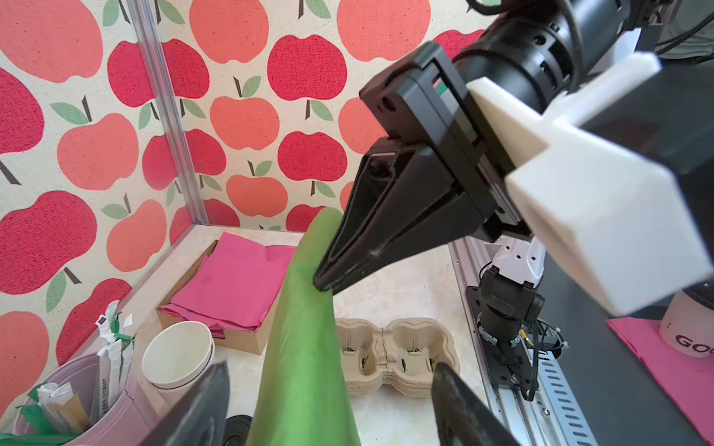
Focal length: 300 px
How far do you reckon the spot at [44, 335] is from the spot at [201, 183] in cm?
47.6
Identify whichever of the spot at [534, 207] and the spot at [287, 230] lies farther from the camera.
spot at [287, 230]
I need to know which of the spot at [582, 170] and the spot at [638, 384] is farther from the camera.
spot at [638, 384]
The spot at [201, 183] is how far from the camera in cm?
85.7
